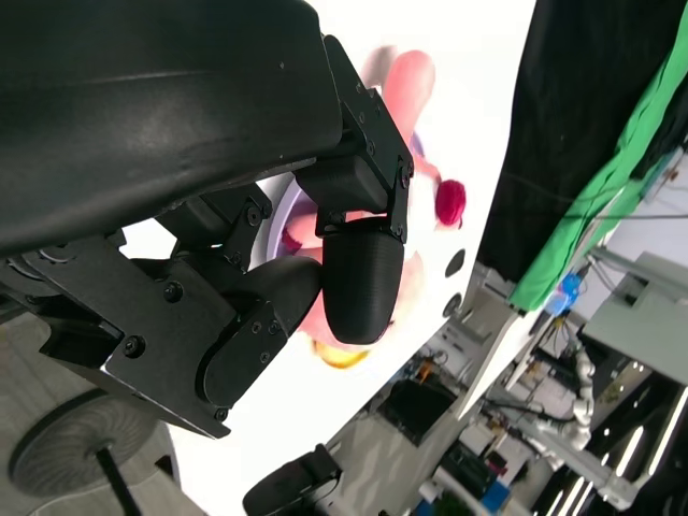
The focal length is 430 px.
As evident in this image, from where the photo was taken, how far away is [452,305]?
0.86 metres

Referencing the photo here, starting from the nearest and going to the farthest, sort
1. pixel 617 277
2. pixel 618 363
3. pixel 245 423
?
pixel 245 423
pixel 617 277
pixel 618 363

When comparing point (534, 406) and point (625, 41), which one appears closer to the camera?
point (625, 41)

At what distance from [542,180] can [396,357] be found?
48.6cm

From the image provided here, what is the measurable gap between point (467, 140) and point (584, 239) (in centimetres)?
68.1

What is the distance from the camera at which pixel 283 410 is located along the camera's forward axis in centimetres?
55.1

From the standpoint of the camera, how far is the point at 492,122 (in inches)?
21.88

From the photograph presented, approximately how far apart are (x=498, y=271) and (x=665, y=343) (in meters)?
0.60

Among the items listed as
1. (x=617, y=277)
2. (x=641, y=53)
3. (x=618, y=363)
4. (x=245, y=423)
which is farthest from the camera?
(x=618, y=363)

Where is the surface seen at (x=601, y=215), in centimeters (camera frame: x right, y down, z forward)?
(60.3, -10.2, 101.4)

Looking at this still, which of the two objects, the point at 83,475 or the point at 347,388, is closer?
the point at 347,388

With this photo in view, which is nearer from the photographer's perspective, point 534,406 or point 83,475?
point 83,475

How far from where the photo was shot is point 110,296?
7.2cm

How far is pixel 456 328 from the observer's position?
4.890ft

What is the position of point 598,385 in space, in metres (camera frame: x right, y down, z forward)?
(1.412, 0.725, 2.403)

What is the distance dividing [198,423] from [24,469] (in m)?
1.45

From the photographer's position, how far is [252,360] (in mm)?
101

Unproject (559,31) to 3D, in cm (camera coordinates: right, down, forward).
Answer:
(36.4, -39.4, 73.4)

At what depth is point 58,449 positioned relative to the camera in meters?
1.19

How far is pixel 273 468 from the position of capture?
25.03 inches

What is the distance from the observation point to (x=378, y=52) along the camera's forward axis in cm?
33.3

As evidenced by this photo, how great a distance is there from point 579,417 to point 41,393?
87.60 inches

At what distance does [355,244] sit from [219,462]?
18.43 inches
